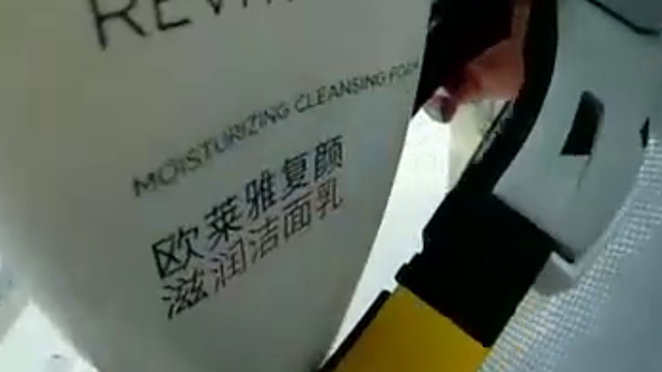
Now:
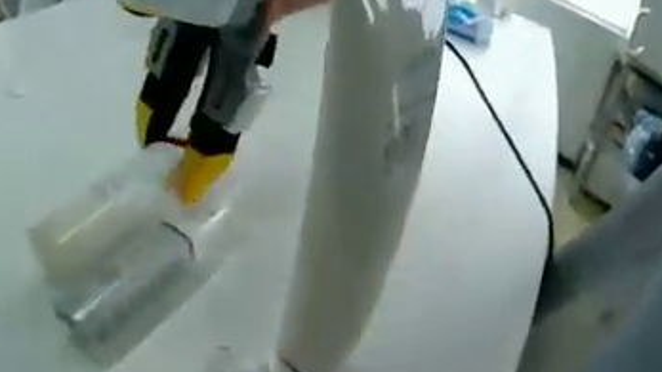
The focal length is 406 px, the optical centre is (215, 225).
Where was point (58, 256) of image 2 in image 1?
out of view
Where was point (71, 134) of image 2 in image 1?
out of view
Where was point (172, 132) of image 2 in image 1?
hidden
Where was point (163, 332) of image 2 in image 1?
[8, 348]
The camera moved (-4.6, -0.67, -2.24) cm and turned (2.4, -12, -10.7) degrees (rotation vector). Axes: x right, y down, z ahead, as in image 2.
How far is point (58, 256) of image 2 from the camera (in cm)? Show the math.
In image 1: out of view, so can't triangulate
Estimated depth: about 21.5 cm
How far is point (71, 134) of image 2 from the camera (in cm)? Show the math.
In image 1: out of view, so can't triangulate
Estimated depth: about 37.7 cm
